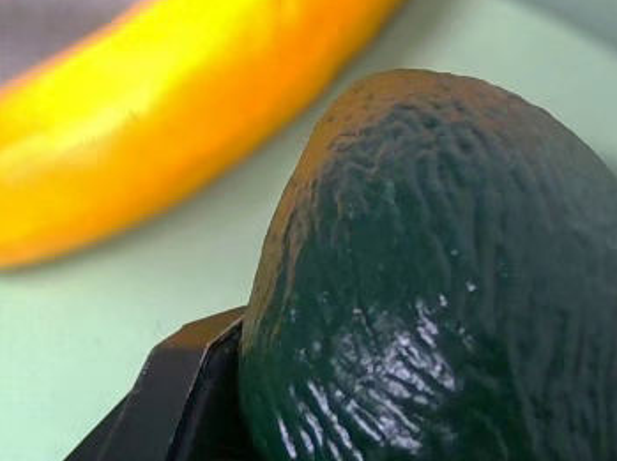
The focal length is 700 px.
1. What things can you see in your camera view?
I can see an avocado, a yellow banana, a black object that looks like part of a gripper, and a pale green surface.
2. Compute the depth of the dark green avocado at pixel (474, 384) in camera coordinates. Use mm. Number only.
58
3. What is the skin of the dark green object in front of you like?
It is bumpy and wrinkled, with shiny highlights on its ridges.
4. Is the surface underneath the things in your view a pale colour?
Yes, pale green.
